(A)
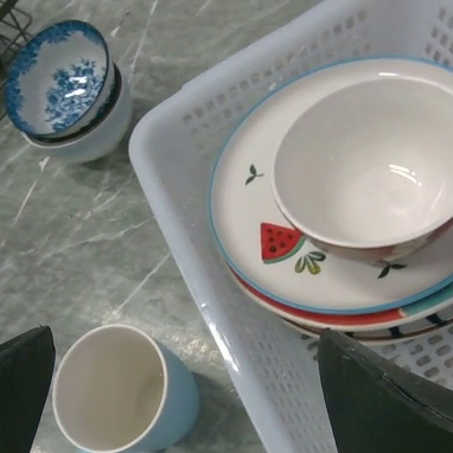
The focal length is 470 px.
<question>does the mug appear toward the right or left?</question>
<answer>left</answer>
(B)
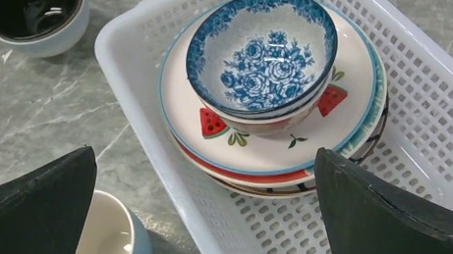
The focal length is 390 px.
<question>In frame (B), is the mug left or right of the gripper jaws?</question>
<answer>left</answer>
